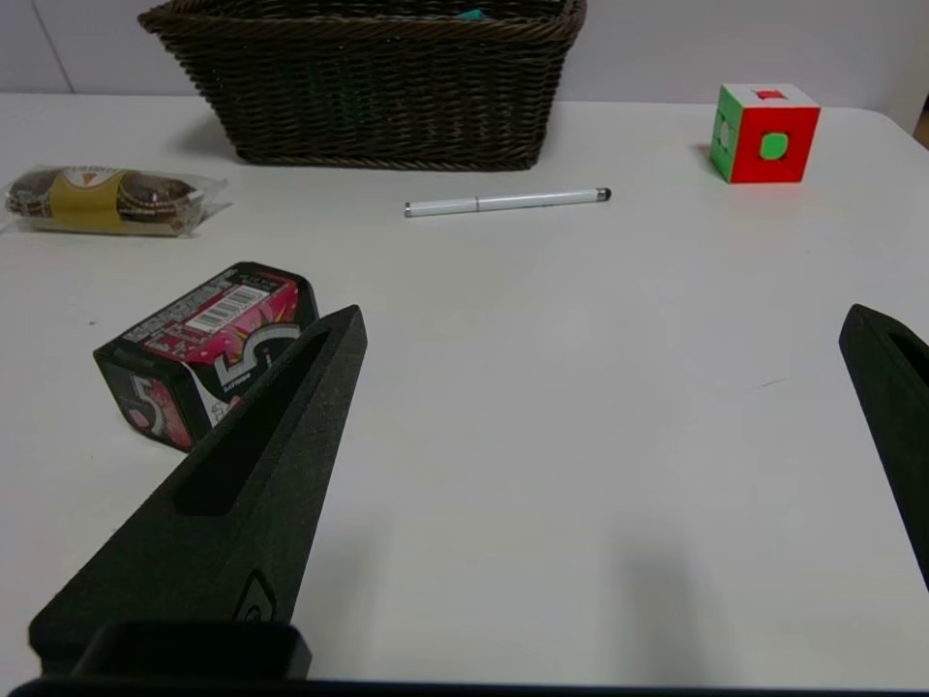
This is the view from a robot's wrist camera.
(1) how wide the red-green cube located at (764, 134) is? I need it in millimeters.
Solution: 74mm
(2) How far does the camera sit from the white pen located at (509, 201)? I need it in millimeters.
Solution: 420mm
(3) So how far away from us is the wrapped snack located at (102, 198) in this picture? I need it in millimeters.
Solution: 369mm
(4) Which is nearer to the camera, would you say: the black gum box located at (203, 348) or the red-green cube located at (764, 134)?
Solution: The black gum box
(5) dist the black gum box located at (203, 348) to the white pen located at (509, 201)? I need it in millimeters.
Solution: 237mm
